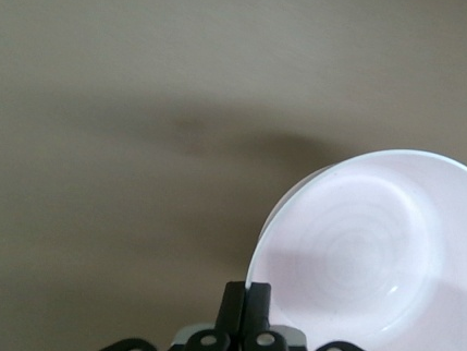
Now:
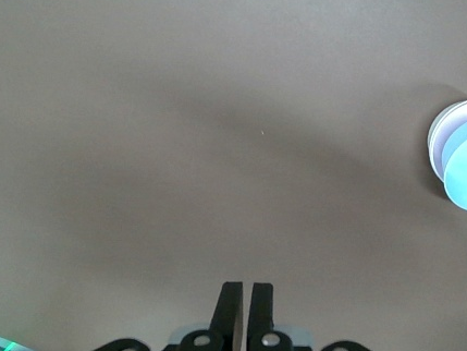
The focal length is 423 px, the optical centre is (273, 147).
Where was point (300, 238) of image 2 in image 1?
out of view
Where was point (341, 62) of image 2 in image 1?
hidden
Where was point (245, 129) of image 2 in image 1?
out of view
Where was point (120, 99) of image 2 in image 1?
out of view
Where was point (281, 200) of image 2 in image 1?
out of view
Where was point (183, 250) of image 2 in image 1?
out of view
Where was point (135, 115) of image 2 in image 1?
out of view
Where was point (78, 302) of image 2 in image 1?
out of view
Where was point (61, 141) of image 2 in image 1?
out of view
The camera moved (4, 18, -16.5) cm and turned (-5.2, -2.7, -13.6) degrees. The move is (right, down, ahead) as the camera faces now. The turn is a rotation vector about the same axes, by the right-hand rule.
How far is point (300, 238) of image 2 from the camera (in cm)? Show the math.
Match in image 1: out of view, so can't triangulate
Depth: about 60.7 cm
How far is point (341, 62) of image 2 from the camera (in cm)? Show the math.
Match in image 1: hidden, so can't triangulate
Depth: about 53.1 cm
